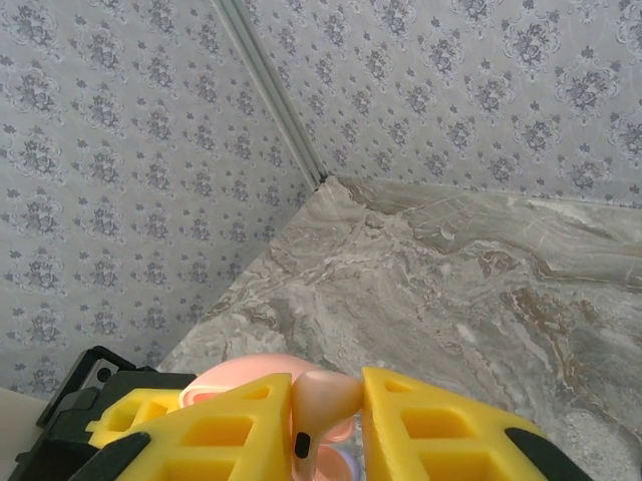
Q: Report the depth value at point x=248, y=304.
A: approx. 27.4 inches
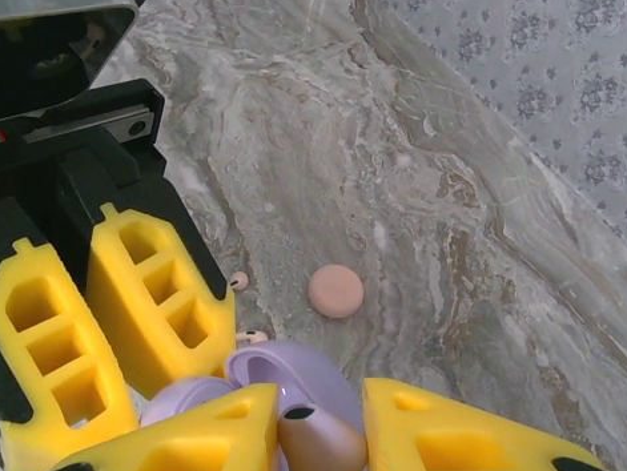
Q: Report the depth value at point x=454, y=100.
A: approx. 26.1 inches
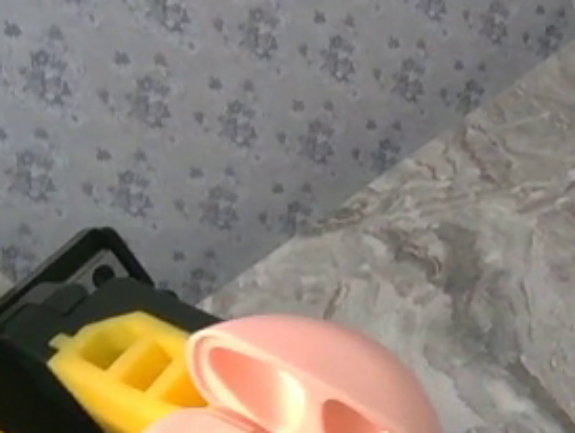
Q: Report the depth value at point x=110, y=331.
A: approx. 7.0 inches
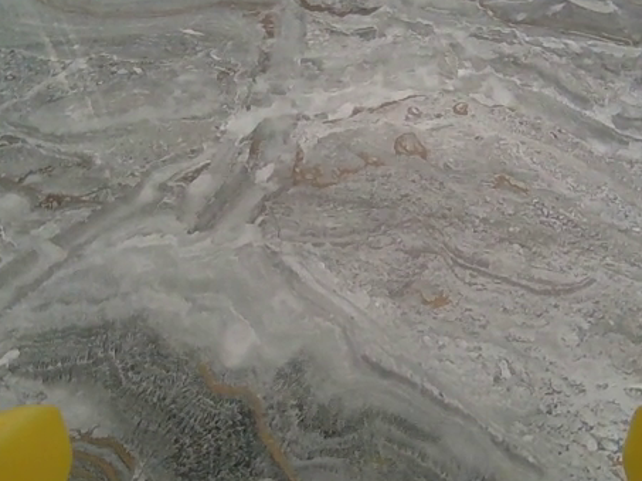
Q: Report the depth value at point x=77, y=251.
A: approx. 8.0 inches
